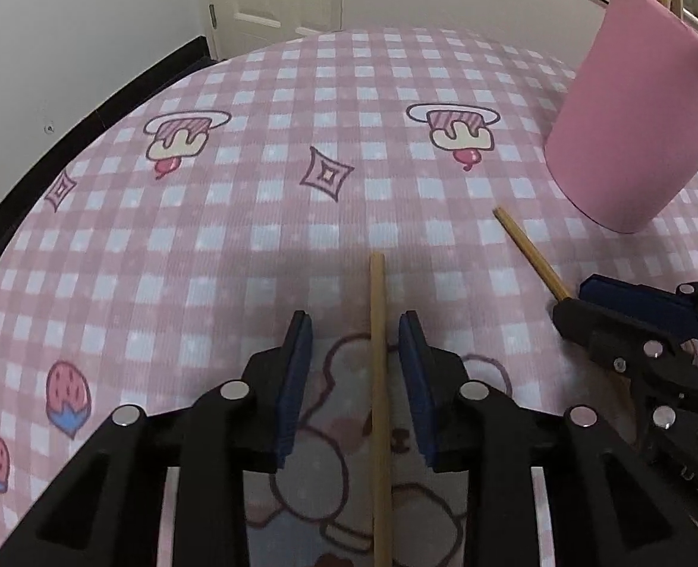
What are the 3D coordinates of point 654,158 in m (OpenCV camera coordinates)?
(0.130, -0.047, 0.109)

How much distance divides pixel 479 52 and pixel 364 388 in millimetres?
239

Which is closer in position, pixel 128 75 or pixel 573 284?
pixel 573 284

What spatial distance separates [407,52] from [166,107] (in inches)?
6.41

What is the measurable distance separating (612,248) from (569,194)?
3.6 centimetres

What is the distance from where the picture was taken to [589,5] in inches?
9.17

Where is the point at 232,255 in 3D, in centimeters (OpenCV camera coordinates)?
(-4.7, -1.0, 14.3)

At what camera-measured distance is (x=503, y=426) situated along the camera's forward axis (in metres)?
0.069

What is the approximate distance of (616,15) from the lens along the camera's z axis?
0.088 meters

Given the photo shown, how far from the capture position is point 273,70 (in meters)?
0.198

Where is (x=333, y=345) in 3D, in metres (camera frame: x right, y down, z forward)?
(-0.006, 0.022, 0.129)

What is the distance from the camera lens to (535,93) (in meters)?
0.198

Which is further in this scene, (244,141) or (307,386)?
(244,141)

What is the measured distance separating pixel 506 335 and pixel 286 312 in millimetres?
83

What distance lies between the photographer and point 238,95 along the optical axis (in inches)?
7.36

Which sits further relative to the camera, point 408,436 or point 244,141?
point 244,141

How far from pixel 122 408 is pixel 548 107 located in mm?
260

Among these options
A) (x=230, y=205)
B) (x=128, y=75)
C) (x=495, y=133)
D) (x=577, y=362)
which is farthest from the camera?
(x=128, y=75)

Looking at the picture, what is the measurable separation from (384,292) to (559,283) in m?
0.074

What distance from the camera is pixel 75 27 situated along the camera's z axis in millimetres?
758

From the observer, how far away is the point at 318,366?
0.412 feet

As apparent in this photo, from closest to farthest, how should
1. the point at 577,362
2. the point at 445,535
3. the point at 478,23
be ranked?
the point at 445,535 → the point at 577,362 → the point at 478,23

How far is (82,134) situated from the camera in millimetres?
1057
